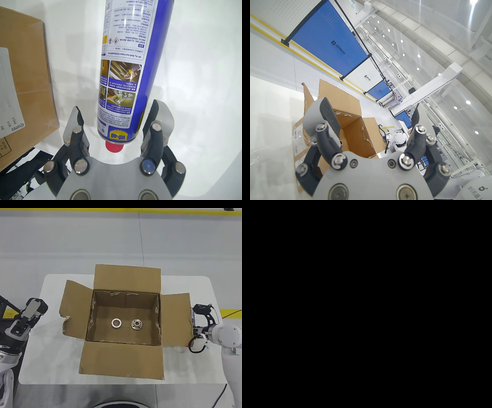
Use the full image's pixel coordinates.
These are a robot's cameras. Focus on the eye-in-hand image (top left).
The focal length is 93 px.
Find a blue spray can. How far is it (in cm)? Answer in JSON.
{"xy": [124, 62], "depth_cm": 8.4}
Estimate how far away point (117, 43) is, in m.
0.080
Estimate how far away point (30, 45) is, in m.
0.141
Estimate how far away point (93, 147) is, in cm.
23.2
